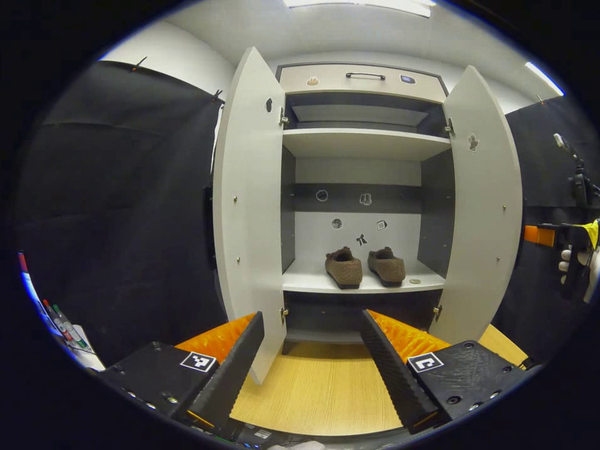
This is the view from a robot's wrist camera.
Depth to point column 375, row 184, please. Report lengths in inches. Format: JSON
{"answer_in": 29.1}
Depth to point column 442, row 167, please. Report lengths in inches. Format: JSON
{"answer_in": 19.1}
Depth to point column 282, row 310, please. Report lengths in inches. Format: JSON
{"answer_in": 20.4}
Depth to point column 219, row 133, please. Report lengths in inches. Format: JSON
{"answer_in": 9.5}
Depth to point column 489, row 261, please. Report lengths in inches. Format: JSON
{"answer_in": 9.9}
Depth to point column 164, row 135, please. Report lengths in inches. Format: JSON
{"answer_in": 28.3}
